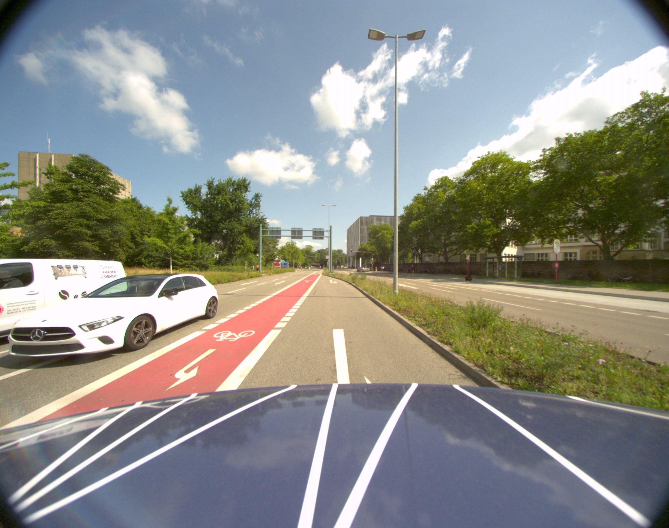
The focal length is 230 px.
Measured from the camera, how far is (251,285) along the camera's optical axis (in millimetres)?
21610

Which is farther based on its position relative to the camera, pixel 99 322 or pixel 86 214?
pixel 86 214

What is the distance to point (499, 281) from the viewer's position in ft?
78.4

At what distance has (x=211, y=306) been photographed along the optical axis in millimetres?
7220

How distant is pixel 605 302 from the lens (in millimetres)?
11620

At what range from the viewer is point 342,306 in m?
9.61

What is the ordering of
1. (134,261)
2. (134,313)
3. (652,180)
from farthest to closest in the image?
1. (134,261)
2. (652,180)
3. (134,313)

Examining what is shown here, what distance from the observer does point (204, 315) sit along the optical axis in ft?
22.8

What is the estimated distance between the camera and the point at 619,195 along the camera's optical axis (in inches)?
808

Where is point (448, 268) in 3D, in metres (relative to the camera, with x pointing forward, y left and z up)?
(43.53, -20.98, -0.35)

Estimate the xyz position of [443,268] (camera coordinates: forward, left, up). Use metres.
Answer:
(44.73, -20.53, -0.37)

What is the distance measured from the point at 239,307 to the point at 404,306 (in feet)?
22.2

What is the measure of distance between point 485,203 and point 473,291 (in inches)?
804

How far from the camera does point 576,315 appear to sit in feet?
26.6

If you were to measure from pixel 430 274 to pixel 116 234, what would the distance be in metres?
41.6

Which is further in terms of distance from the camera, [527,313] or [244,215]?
[244,215]

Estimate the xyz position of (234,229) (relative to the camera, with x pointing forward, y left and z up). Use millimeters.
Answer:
(40977, 17612, 6543)

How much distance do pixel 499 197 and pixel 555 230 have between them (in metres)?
9.11

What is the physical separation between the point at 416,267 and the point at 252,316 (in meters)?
50.1

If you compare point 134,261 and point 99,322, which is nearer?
point 99,322

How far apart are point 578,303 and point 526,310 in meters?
5.10

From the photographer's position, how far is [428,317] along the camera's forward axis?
20.1 feet

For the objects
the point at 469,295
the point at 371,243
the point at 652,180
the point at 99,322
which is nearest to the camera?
the point at 99,322
